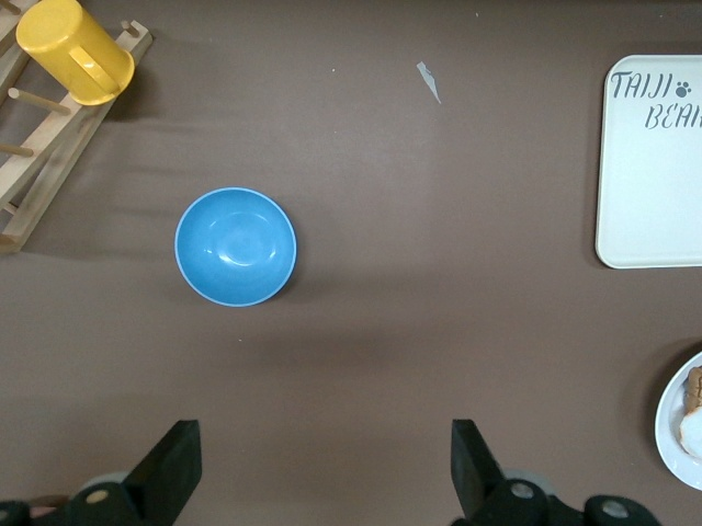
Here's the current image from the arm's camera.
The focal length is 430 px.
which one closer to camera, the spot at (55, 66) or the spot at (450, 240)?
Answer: It's the spot at (55, 66).
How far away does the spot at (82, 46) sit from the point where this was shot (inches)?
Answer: About 15.3 inches.
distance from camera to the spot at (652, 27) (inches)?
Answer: I'd estimate 20.5 inches.
